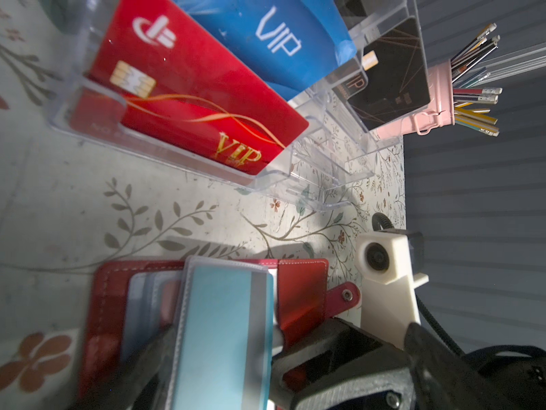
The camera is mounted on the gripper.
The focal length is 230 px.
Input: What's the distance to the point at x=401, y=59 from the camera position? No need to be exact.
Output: approximately 0.14 m
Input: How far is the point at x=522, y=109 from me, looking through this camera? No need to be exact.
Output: approximately 0.50 m
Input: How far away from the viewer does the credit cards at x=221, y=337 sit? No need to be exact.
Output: approximately 0.11 m
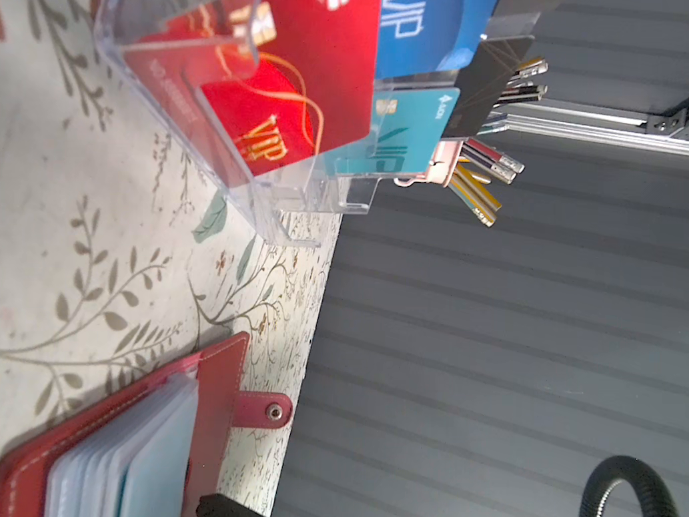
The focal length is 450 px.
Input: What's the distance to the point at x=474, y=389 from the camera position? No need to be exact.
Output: approximately 0.76 m
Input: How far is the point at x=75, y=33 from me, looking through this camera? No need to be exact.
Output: approximately 0.08 m
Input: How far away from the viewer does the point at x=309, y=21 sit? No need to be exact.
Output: approximately 0.10 m
